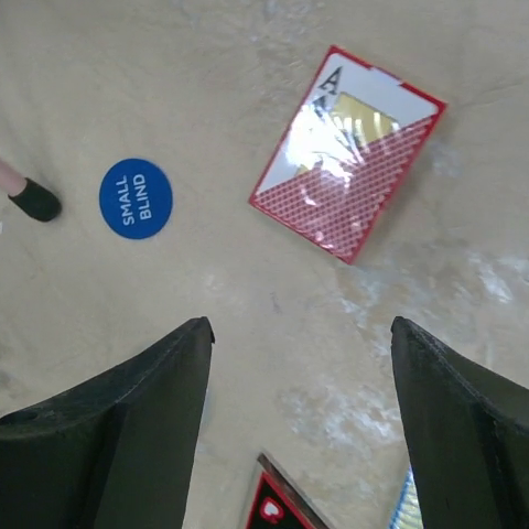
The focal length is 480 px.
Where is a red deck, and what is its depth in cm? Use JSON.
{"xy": [345, 154], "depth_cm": 23.7}
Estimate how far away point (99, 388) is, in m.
0.089
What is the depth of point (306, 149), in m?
0.242
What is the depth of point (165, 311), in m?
0.294
